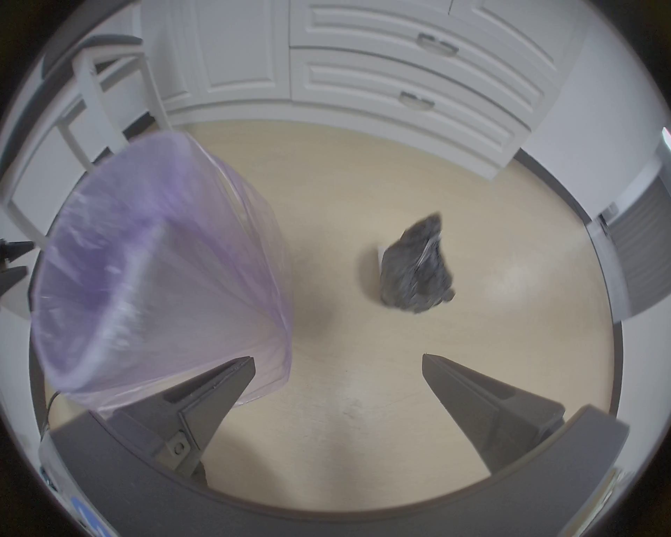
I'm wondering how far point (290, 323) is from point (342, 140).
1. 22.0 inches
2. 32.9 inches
1
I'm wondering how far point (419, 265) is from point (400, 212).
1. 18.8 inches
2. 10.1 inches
2
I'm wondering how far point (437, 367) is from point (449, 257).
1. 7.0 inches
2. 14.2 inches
2
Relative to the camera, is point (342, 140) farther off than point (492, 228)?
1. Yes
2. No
1
